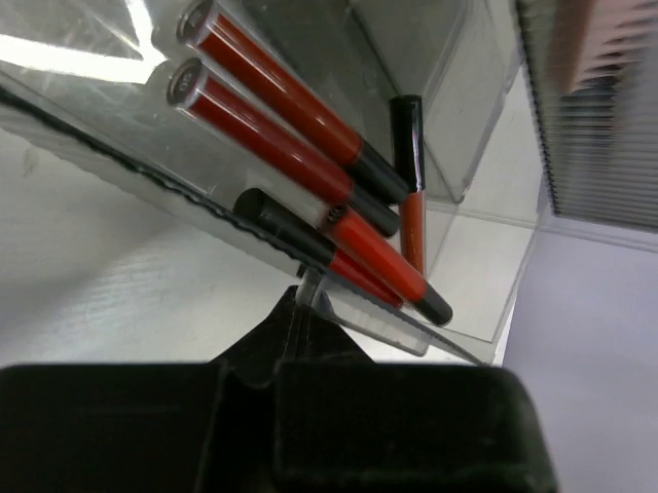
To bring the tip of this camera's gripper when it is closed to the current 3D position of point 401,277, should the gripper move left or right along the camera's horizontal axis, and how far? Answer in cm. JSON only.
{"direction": "right", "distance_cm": 3.6}

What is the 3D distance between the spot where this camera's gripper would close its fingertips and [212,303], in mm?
70

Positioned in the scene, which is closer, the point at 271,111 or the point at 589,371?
the point at 271,111

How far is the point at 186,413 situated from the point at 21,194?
136mm

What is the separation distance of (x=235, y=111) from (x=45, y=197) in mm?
78

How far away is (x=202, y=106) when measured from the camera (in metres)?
0.11

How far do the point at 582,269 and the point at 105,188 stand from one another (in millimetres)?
663

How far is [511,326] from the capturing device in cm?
68.6

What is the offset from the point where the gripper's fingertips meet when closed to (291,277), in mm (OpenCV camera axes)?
(-12, -1, 89)

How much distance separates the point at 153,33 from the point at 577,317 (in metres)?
0.69

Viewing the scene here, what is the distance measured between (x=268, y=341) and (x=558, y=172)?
6.03 inches

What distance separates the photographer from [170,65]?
15.7 centimetres

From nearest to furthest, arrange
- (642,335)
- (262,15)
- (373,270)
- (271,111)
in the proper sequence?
1. (271,111)
2. (373,270)
3. (262,15)
4. (642,335)

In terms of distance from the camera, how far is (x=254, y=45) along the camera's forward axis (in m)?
0.11

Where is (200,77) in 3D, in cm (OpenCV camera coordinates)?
(-3.1, -4.5, 10.4)

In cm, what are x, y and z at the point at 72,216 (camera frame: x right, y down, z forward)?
(-8.9, -1.2, 14.4)

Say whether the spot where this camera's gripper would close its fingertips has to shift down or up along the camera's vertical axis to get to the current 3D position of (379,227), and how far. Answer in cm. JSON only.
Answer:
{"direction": "up", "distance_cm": 2.6}

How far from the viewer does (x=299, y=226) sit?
12.8 cm

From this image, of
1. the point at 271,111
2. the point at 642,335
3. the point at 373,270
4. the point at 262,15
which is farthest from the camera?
the point at 642,335

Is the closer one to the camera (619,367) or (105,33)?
(105,33)

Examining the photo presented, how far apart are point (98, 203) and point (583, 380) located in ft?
2.38

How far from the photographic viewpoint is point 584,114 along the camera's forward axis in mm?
141

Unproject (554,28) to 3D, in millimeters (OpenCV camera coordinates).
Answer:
(67, -64, 114)

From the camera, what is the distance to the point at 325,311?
4.52 inches

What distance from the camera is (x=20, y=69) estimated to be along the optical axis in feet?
0.41

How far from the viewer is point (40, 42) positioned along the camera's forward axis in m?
0.13

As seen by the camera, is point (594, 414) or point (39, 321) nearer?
point (39, 321)
